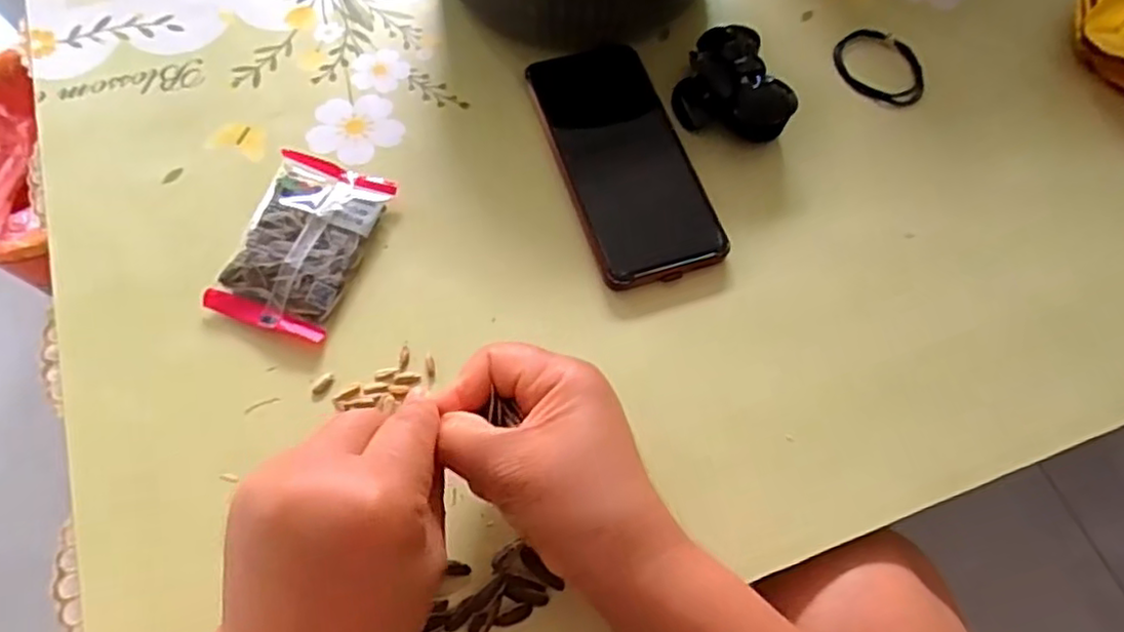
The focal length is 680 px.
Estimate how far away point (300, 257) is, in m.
0.370
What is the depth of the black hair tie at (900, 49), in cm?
46.5
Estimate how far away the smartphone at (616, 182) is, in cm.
41.3
